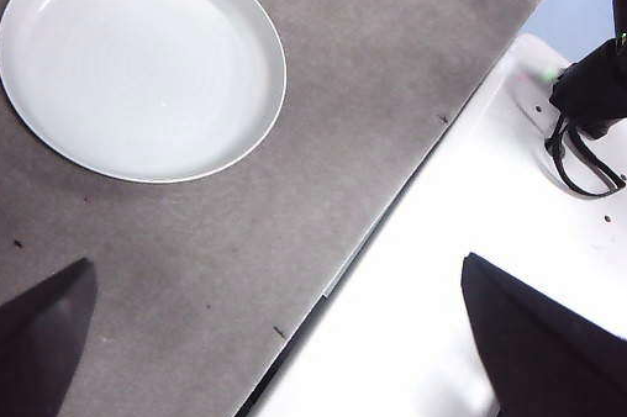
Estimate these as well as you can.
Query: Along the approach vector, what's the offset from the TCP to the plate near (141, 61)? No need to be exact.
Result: Approx. 11 inches.
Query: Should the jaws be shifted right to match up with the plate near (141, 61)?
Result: no
